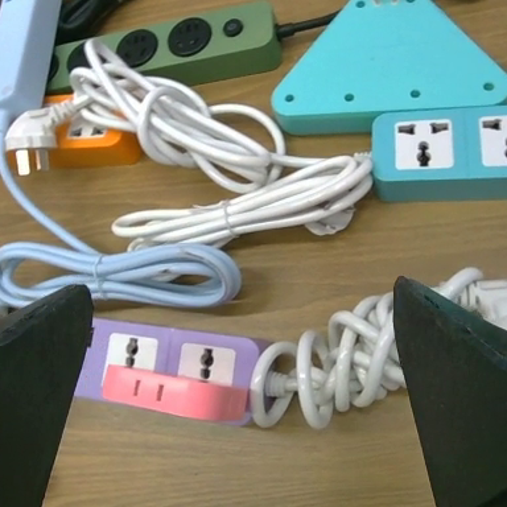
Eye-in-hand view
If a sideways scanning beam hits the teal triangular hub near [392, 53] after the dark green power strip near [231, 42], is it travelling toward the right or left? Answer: right
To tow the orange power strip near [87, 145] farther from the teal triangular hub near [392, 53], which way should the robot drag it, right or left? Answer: left
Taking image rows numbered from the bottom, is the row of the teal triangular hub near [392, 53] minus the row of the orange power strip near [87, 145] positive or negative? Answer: positive
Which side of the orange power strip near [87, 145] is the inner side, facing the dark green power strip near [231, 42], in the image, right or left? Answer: right
